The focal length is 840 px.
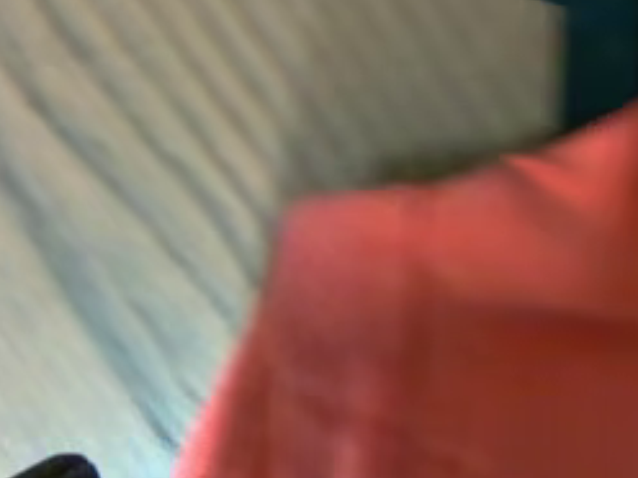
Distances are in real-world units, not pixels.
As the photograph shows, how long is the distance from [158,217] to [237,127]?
0.020 meters

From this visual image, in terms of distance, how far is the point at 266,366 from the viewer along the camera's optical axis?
0.141 meters

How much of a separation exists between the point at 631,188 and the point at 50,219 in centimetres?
9.8

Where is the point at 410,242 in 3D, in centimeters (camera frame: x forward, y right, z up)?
(13.7, 1.5, -0.1)

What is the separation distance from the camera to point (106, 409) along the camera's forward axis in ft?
0.490

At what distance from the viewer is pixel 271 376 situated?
0.461ft

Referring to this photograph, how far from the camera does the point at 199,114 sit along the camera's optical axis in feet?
0.491

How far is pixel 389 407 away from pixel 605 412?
35mm

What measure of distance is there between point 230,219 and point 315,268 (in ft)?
0.058

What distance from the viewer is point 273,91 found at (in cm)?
14.7

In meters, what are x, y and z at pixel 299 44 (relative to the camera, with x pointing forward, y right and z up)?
(0.147, -0.003, 0.034)

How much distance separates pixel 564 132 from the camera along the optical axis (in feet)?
0.447

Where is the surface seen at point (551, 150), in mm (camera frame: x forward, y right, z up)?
(134, 38, 15)

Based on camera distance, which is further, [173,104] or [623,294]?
[173,104]

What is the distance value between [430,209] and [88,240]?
0.191 feet

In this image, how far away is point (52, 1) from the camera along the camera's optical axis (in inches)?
6.17

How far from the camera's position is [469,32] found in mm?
141

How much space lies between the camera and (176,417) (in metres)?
0.147

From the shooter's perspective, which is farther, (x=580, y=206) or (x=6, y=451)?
(x=6, y=451)

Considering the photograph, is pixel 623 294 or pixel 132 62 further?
pixel 132 62
